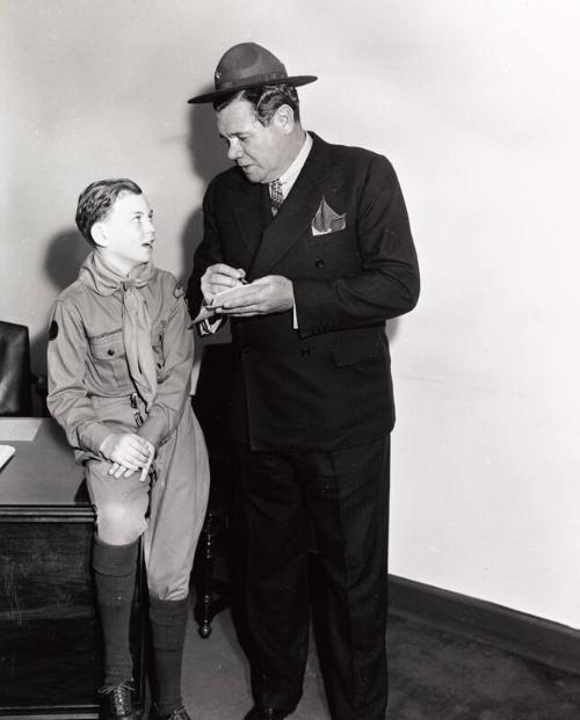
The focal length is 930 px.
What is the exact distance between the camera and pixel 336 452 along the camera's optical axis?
2564 millimetres

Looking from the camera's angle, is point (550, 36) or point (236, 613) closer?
point (550, 36)

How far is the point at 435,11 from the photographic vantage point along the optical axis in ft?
10.1

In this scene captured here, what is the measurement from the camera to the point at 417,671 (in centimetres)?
320

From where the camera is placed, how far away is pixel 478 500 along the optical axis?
11.1 ft

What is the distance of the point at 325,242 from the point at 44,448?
119 cm

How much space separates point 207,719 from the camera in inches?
114

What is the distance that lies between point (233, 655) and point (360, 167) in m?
1.78

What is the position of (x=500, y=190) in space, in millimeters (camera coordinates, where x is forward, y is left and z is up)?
(3102, -699, 562)

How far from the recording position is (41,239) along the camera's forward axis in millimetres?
4430

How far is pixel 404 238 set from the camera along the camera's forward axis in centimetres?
248

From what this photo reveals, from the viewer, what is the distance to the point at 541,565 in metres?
3.27

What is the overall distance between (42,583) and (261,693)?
0.77 m

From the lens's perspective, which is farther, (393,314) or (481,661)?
(481,661)

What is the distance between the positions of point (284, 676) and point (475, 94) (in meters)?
1.96

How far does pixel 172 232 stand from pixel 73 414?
1.61 meters

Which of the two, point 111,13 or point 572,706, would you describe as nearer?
point 572,706

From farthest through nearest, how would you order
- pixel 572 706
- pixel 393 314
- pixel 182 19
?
pixel 182 19 → pixel 572 706 → pixel 393 314

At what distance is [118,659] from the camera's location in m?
2.57

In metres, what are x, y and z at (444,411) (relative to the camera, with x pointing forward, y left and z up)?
(3.39, -0.56, -0.19)

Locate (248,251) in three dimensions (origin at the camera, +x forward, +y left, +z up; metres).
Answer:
(2.61, 0.12, 0.31)

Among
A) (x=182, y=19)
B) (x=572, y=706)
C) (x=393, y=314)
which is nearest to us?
(x=393, y=314)

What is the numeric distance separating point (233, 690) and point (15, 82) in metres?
2.87
